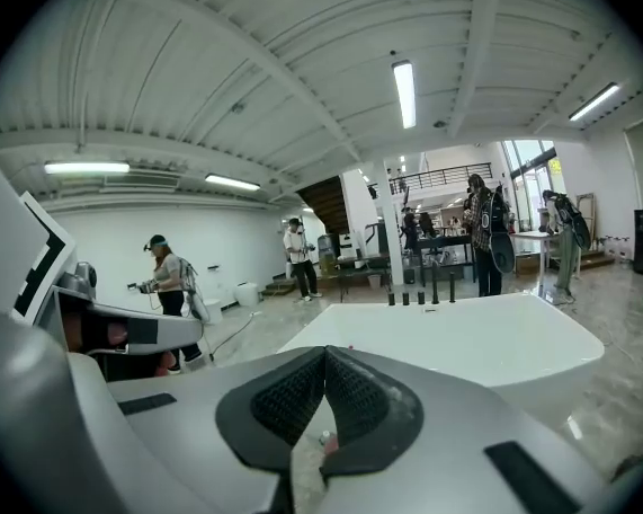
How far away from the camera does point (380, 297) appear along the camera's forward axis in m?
3.013

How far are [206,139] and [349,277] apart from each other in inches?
152.91

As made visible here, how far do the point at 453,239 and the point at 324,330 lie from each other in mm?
2999

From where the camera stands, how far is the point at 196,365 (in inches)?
61.98

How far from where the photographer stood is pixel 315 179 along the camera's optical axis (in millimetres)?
4032

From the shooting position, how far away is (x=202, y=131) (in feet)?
6.036

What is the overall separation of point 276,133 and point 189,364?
351.9 cm

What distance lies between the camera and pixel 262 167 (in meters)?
3.260

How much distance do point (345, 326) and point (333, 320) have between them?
0.099 m

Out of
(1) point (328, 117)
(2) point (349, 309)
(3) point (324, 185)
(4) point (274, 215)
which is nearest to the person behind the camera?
(2) point (349, 309)

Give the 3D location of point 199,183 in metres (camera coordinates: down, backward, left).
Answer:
(-1.651, -3.191, 2.689)

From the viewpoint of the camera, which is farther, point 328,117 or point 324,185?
point 324,185

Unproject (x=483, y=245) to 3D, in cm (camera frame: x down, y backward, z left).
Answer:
(-15.8, -156.1, -191.1)

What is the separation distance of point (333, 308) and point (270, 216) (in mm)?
4866

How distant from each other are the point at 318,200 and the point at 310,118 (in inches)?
112.72

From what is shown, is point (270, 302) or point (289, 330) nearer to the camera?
point (289, 330)

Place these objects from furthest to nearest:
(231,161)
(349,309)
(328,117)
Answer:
(231,161) → (328,117) → (349,309)

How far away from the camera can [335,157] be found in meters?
3.528

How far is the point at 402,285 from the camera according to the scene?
3.299 meters

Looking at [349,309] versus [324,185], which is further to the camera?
[324,185]

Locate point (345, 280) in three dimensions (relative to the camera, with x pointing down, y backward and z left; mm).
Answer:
(560, -4088, -574)

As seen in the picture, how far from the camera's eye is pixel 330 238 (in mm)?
5235

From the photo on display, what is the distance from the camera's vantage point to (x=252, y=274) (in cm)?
470.1
